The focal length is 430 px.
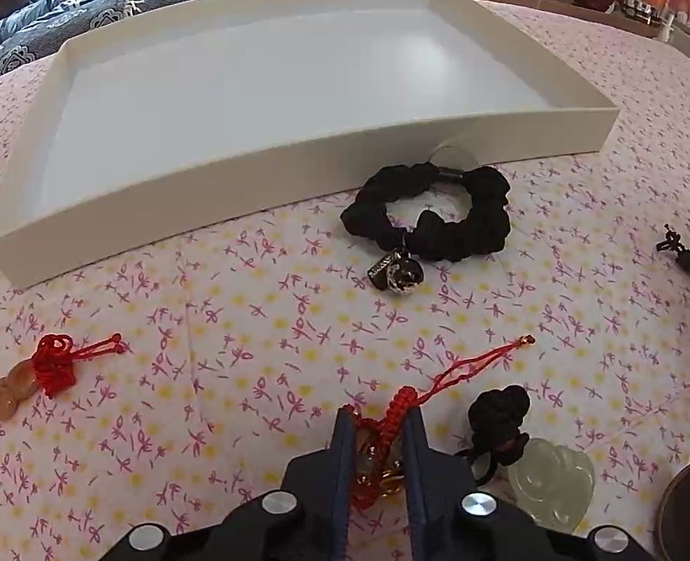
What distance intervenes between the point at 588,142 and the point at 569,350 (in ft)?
0.458

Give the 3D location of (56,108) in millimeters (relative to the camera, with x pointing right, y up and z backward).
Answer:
(-205, 125, -237)

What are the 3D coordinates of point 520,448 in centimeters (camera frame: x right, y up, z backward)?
(5.0, -4.8, -11.1)

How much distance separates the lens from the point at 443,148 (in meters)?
0.187

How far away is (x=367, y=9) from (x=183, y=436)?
370 millimetres

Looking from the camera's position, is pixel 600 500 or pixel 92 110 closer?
pixel 600 500

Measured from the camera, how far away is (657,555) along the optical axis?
98mm

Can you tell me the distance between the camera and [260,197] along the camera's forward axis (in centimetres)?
17.7

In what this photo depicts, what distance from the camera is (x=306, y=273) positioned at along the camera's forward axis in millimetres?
166

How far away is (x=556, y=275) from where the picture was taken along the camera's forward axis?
0.169 metres

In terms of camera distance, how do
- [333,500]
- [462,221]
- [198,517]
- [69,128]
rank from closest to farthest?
[333,500], [198,517], [462,221], [69,128]

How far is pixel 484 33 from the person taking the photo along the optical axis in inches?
11.55

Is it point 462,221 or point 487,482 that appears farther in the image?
point 462,221

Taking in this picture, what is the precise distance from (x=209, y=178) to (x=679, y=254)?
0.227m

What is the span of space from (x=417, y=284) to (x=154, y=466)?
111 millimetres

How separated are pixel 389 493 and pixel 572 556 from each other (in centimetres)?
6.6

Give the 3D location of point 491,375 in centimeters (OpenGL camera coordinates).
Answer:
(5.1, -3.3, -14.2)

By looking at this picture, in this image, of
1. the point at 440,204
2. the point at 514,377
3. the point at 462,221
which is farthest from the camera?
the point at 440,204

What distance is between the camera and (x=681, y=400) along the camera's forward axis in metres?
0.134

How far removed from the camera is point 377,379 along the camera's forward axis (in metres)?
0.141

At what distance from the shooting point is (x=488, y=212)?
0.170 meters

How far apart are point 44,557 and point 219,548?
0.103 meters

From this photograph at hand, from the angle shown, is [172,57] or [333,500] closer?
[333,500]
